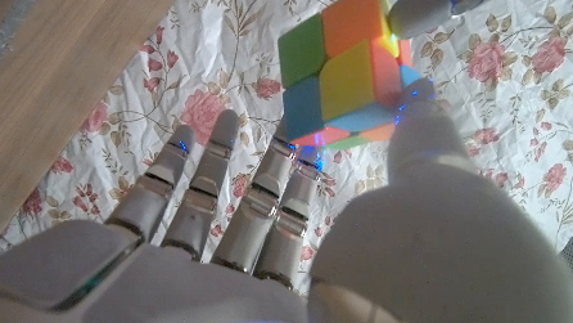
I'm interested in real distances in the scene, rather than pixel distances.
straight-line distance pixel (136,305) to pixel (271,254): 3 inches.
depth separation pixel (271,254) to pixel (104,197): 14 inches.
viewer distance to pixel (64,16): 10 inches.
